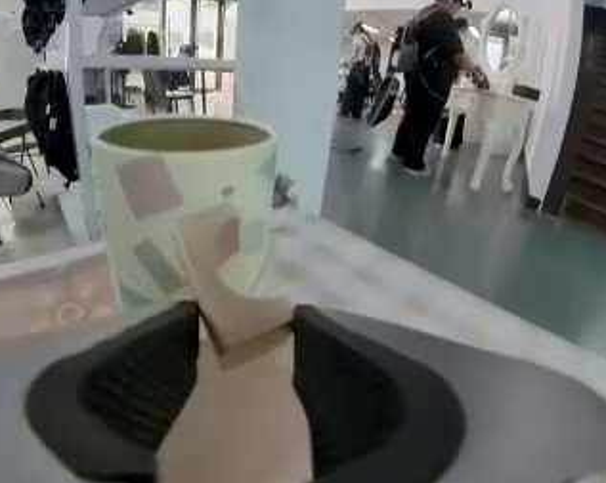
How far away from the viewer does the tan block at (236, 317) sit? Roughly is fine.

Around 4 inches.

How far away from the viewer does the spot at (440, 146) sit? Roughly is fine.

Around 135 inches.

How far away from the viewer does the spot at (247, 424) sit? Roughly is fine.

Around 9 inches.

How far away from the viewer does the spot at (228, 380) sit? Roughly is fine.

Around 10 inches.

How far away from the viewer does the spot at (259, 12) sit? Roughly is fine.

Around 23 inches.

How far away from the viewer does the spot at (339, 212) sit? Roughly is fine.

Around 71 inches.

